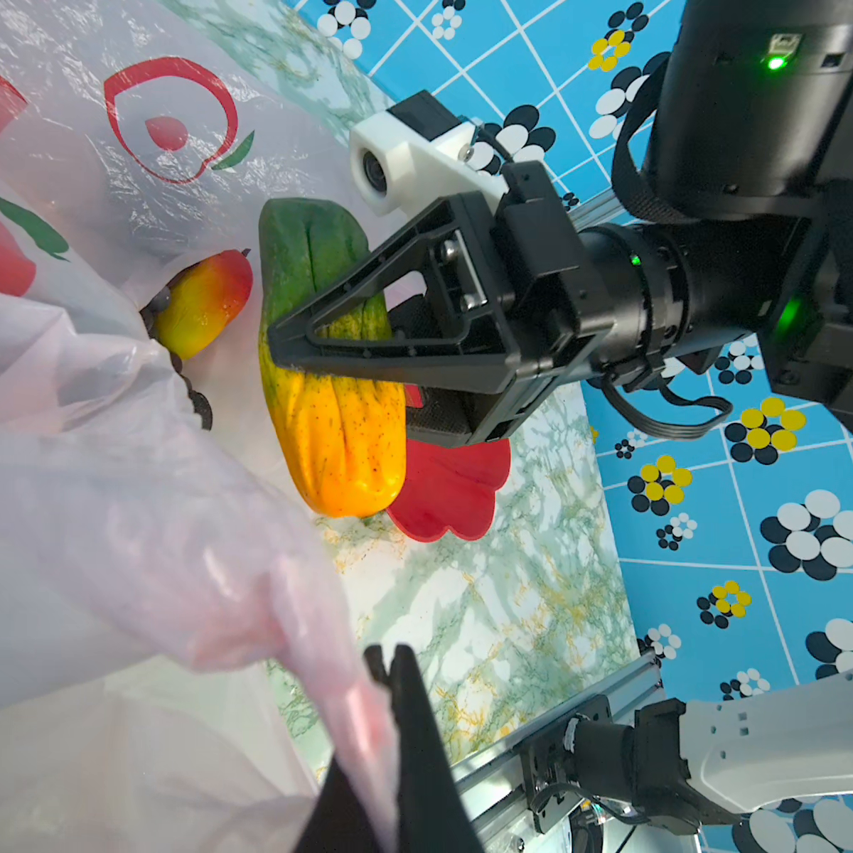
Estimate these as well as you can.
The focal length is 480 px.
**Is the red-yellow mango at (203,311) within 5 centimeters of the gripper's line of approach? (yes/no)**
no

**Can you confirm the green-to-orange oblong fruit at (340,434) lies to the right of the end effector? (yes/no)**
no

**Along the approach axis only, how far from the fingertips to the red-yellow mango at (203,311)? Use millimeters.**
Approximately 230 millimeters.

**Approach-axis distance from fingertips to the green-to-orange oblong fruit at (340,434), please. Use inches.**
Around 2.9 inches forward.

